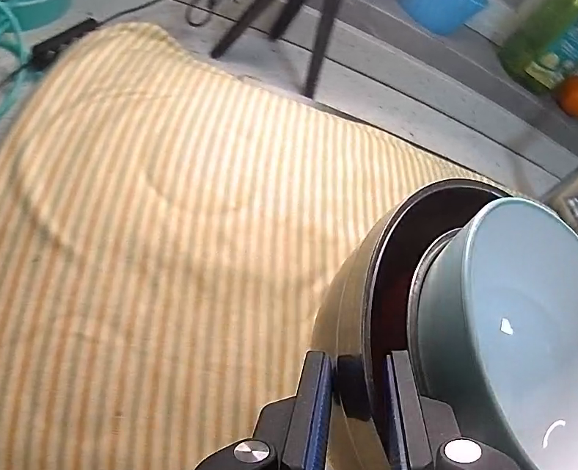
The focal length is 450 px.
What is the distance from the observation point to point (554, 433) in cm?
11.6

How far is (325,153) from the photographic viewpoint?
0.367 m

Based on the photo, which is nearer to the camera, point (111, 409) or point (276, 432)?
point (276, 432)

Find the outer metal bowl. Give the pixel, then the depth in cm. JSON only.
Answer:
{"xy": [353, 319], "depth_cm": 11.8}

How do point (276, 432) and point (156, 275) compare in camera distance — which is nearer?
point (276, 432)

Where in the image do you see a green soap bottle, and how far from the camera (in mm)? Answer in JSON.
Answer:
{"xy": [569, 32], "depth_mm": 451}

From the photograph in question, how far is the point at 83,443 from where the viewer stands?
0.191 meters

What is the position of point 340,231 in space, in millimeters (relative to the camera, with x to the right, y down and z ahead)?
(37, -2, 324)

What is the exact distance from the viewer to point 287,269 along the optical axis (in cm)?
29.0

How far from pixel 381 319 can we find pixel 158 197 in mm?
196

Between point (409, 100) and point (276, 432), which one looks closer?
point (276, 432)

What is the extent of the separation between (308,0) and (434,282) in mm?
435

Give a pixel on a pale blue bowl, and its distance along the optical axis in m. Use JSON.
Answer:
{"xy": [532, 341], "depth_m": 0.137}

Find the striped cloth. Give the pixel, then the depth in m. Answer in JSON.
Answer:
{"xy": [114, 230], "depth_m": 0.255}

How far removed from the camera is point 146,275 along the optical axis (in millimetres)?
251

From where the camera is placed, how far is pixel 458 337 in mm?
105

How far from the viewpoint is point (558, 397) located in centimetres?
12.7

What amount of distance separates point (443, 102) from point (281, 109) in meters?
0.274

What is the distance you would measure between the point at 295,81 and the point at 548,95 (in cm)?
40.0

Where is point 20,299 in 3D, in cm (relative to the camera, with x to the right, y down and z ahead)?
(-14.8, 3.3, 21.3)

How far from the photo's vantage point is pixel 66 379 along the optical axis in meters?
0.204
